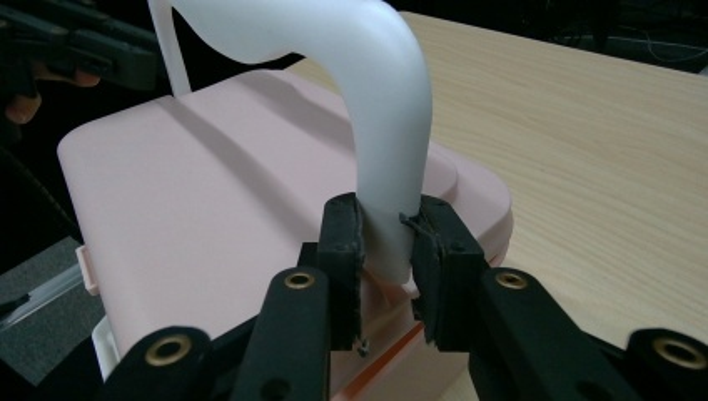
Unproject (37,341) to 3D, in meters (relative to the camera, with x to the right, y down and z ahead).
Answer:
(-0.913, 0.407, 1.044)

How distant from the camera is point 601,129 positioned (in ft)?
1.24

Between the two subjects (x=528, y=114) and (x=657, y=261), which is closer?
(x=657, y=261)

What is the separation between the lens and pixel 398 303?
10.5 cm

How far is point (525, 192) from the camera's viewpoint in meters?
0.34

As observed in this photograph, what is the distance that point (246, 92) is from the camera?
24.5 centimetres

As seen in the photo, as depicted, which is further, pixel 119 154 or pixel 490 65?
pixel 490 65

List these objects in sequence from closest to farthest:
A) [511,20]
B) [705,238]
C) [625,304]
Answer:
[625,304] < [705,238] < [511,20]

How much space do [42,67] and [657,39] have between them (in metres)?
2.20

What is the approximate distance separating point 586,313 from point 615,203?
116mm

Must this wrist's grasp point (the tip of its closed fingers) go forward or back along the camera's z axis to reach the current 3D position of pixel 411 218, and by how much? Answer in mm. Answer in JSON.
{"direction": "back", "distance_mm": 19}

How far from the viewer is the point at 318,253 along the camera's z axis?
75mm

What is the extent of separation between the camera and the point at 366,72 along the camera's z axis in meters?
0.08

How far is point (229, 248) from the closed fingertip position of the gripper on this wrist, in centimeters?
6.2

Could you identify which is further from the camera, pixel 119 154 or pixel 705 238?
pixel 705 238

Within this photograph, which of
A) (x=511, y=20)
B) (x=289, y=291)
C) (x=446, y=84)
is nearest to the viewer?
(x=289, y=291)

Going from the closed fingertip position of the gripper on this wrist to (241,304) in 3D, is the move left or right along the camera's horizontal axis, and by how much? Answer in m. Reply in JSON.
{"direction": "left", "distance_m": 0.042}

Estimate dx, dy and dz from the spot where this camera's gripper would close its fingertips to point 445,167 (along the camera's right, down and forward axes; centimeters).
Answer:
(3.7, -2.5, 6.8)

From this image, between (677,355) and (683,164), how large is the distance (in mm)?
377

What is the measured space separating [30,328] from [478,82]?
1.39 metres

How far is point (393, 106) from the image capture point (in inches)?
3.12

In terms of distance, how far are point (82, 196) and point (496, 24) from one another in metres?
1.75

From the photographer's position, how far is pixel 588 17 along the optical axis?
175.1cm

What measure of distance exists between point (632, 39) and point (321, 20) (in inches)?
85.43

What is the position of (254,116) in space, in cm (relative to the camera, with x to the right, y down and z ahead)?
(-6.0, -5.2, 22.3)

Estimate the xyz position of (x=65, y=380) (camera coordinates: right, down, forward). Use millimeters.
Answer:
(-293, 183, 368)

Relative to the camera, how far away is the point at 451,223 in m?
0.09
